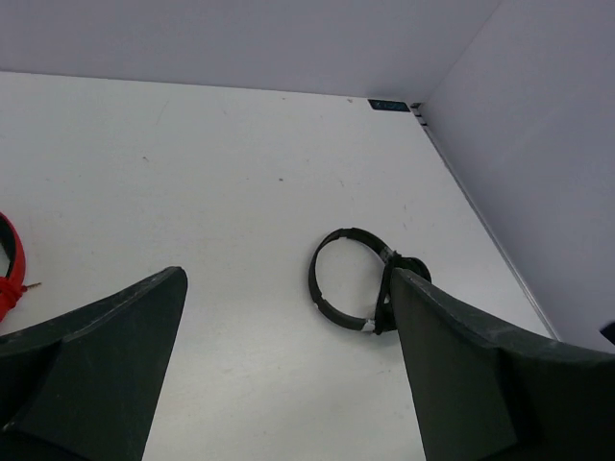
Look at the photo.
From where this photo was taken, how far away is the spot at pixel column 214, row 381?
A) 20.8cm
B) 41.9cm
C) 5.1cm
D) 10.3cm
B) 41.9cm
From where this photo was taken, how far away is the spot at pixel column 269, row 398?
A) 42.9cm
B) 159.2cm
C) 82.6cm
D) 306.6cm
A) 42.9cm
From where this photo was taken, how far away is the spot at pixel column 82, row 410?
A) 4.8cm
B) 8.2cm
B) 8.2cm
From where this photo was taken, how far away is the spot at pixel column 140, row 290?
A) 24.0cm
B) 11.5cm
B) 11.5cm
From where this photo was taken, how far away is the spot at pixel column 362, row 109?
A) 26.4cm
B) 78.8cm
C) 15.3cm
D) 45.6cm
B) 78.8cm
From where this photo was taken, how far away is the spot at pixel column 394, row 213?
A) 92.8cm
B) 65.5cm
B) 65.5cm
